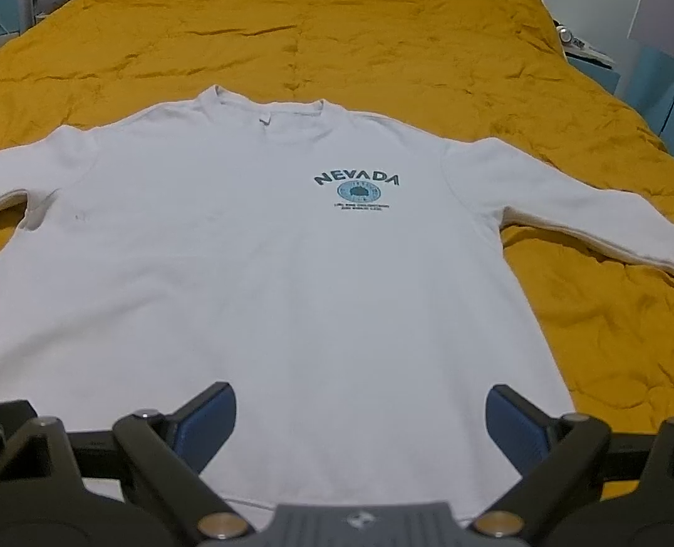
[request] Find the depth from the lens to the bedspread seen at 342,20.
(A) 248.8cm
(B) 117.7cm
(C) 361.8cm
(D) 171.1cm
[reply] B
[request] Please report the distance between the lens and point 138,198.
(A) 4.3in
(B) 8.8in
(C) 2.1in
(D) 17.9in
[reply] D
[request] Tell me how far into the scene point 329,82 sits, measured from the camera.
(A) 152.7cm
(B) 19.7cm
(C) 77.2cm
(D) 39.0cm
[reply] C
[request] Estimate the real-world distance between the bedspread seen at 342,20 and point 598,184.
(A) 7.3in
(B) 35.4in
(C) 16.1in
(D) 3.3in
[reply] B
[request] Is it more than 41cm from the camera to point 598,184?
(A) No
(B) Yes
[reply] B
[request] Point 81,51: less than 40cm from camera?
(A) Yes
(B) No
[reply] B
